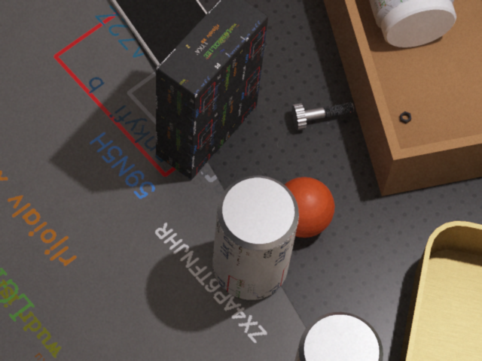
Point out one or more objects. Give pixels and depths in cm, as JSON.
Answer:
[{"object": "bolt", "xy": [317, 113], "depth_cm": 138.6}, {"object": "ball", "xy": [312, 205], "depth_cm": 130.9}]

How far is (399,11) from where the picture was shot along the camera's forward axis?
1378 mm

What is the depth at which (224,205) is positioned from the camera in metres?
1.23

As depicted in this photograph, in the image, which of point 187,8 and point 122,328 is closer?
point 122,328

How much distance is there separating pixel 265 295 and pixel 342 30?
0.862ft

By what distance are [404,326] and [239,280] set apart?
0.15 m

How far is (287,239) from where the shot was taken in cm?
122.2

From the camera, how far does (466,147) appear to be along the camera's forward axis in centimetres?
131.6

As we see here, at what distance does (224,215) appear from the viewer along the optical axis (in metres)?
1.22

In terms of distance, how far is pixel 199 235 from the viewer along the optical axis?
4.423 feet

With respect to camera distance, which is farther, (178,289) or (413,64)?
(413,64)

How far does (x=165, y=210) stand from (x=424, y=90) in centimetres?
26.9

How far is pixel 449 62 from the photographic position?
1.43 metres

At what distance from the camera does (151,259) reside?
1336 millimetres

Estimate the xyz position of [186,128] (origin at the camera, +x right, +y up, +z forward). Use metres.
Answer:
(-0.046, 0.043, 1.286)

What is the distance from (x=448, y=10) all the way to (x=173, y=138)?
0.28 meters

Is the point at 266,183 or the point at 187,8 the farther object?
the point at 187,8

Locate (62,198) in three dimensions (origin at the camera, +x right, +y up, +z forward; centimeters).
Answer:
(-15.9, -1.6, 135.7)
